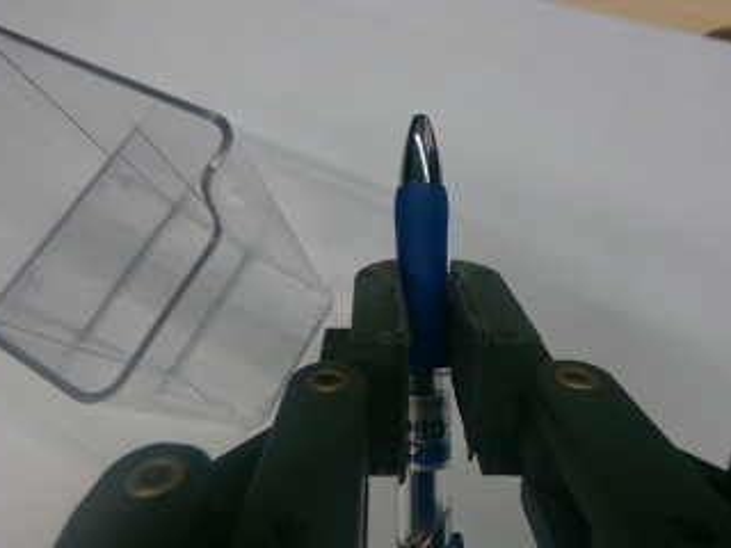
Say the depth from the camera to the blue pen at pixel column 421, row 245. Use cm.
8.7

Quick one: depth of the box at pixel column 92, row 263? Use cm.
21.2

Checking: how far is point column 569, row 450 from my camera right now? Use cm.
5.4

